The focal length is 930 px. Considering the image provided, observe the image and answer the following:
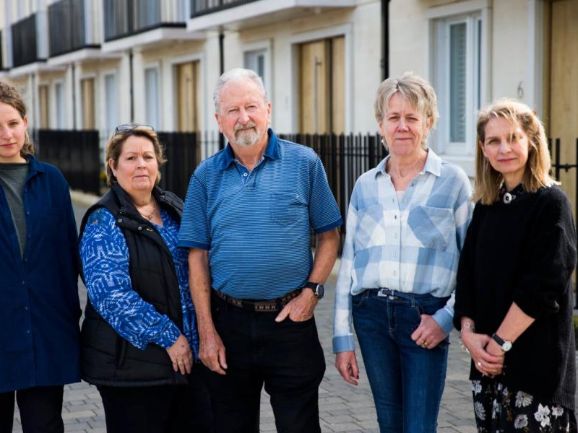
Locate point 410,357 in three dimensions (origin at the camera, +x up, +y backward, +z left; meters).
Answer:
(-0.55, -3.63, -0.47)

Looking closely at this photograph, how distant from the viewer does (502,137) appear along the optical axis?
11.0 ft

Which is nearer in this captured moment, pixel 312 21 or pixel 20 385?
pixel 20 385

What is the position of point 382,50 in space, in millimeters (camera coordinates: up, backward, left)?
(2072, -11690, -1169)

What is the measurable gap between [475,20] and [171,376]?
7.56 meters

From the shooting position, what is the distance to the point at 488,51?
32.2 ft

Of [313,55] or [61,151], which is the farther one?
[61,151]

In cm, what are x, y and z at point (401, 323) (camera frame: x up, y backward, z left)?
(-41, -361, -43)

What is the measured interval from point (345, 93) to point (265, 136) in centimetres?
921

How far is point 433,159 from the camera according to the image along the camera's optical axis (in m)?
3.65

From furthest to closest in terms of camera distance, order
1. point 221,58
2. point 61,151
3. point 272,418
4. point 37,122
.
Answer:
point 37,122 → point 61,151 → point 221,58 → point 272,418

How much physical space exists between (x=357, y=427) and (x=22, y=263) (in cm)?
246

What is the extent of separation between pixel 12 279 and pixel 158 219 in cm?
65

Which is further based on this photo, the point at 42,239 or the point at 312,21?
the point at 312,21

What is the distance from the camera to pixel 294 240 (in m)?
3.73

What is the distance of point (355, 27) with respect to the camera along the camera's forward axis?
491 inches

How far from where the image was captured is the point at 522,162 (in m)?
3.34

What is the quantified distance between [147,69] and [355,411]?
1608 centimetres

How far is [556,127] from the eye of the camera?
931 cm

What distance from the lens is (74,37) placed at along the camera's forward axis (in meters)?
25.2

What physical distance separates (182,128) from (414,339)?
53.4 feet

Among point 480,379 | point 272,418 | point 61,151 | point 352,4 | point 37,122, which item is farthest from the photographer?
point 37,122

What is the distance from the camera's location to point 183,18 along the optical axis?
1854 centimetres
